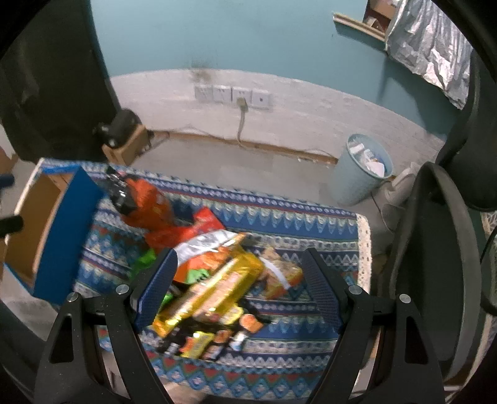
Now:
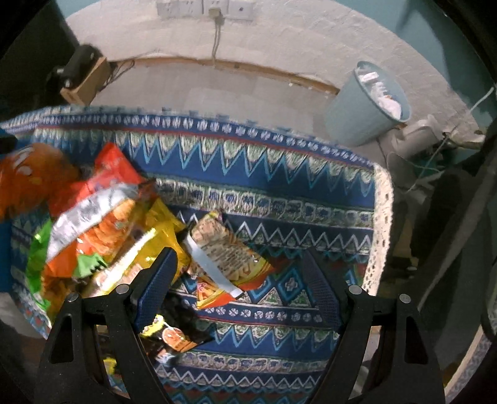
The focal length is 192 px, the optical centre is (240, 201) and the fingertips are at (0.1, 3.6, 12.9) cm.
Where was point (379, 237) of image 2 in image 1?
[363, 255]
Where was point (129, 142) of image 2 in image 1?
[214, 207]
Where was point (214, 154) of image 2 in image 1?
[268, 216]
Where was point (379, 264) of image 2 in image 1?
[366, 271]
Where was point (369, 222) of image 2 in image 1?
[356, 247]
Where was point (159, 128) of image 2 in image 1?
[234, 200]
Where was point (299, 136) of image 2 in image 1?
[311, 205]
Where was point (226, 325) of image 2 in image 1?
[277, 317]
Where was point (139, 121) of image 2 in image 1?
[221, 194]
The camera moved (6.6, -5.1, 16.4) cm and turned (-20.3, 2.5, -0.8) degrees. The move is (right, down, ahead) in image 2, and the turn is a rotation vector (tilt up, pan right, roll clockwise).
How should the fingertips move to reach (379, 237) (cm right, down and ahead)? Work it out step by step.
In image 1: (363, 255)
Lens distortion: too large to triangulate
Depth ≈ 18.8 cm
Right of the camera ≈ 17.0 cm
Down from the camera ≈ 4.5 cm
From the fingertips = (right, down, depth) - fingertips = (17.0, 4.5, 18.8) - (0.1, 3.6, 12.9) = (16.9, 0.9, 5.9) cm
Would closing now pinch that exact spot? no
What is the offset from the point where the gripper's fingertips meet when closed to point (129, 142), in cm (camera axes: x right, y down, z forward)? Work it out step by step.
In image 1: (214, 207)
Lens distortion: too large to triangulate
Depth ≈ 19.6 cm
Right of the camera ≈ -13.3 cm
Down from the camera ≈ -7.1 cm
From the fingertips = (right, down, depth) - fingertips = (-13.3, -7.1, 19.6) - (0.1, 3.6, 12.9) = (-13.4, -10.7, 6.7) cm
Would closing now pinch that exact spot? no
